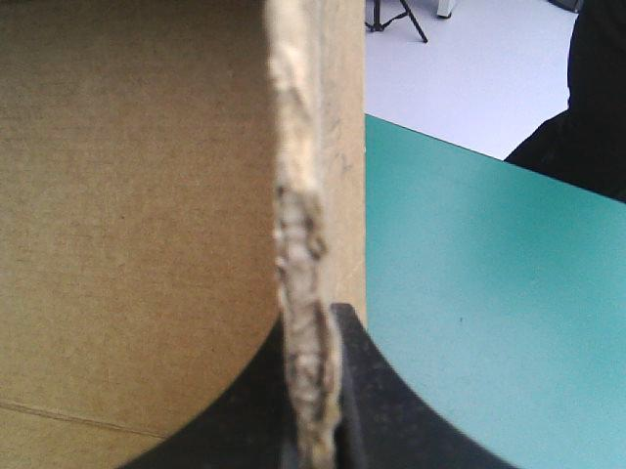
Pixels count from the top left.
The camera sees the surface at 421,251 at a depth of 53.2 centimeters.
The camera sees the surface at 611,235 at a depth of 51.7 centimeters.
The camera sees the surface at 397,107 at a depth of 174.7 centimeters.
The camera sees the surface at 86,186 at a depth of 19.8 centimeters.
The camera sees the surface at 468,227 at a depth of 54.4 centimeters.
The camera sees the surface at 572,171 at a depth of 57.6 centimeters.
